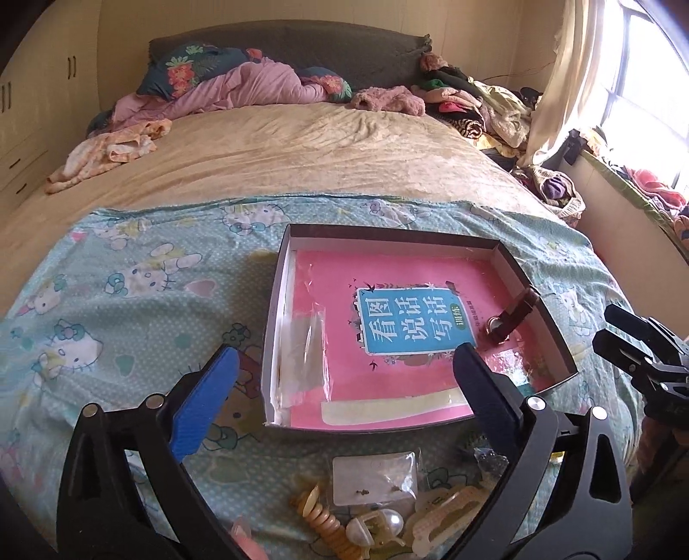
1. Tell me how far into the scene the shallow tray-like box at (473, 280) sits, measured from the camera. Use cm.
32
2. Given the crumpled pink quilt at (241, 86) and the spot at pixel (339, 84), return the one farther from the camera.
spot at pixel (339, 84)
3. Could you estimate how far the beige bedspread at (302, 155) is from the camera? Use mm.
573
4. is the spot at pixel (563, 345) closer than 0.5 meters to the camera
Yes.
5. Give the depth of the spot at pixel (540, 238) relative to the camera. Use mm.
458
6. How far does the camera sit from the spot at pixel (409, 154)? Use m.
0.69
